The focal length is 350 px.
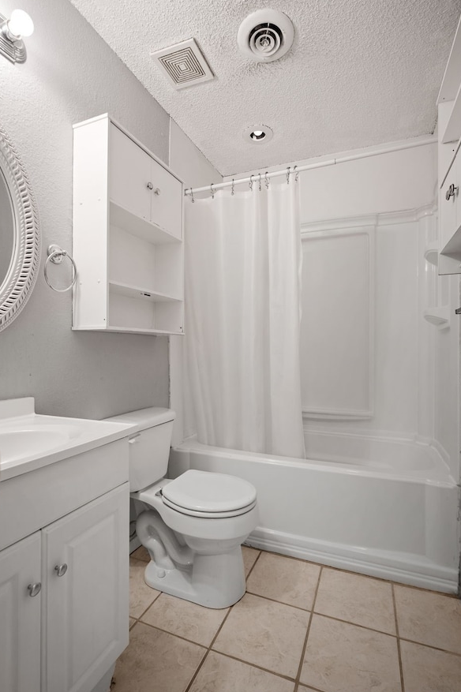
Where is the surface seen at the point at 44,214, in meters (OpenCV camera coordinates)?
(-0.70, -0.49, 1.32)

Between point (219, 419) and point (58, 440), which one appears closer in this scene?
point (58, 440)

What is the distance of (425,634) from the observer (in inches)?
51.2

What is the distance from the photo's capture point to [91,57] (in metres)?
1.54

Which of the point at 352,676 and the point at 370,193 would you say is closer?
the point at 352,676

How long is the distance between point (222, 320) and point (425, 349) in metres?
1.36

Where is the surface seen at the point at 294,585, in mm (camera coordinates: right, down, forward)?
(287, 1074, 1561)

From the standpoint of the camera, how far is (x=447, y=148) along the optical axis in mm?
1379

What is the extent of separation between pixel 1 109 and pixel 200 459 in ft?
5.71

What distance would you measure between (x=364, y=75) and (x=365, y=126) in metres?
0.43

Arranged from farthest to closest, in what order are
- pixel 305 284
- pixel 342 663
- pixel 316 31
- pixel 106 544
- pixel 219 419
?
1. pixel 305 284
2. pixel 219 419
3. pixel 316 31
4. pixel 342 663
5. pixel 106 544

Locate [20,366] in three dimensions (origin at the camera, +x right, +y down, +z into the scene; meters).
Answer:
(-0.73, 0.07, 1.21)

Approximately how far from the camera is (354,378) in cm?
250

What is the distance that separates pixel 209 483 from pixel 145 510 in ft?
1.19

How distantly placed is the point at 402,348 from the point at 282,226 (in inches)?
47.4

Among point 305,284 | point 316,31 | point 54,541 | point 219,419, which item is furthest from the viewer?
point 305,284

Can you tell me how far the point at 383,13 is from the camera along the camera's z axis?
1439 millimetres

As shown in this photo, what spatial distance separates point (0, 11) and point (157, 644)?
7.27 ft

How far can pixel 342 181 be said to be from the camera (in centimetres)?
251

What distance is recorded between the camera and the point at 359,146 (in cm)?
236

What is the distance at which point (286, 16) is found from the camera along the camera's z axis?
1462 mm

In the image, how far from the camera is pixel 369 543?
1.64 metres

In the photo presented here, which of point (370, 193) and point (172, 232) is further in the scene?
point (370, 193)
